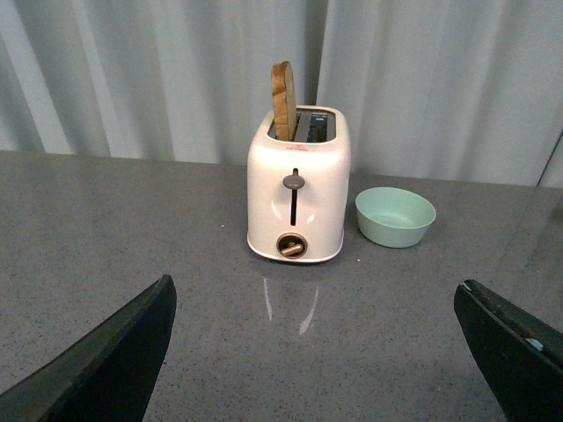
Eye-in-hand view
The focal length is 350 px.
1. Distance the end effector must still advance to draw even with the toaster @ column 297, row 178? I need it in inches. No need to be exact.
11 inches
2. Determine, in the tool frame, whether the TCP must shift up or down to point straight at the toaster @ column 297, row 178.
down
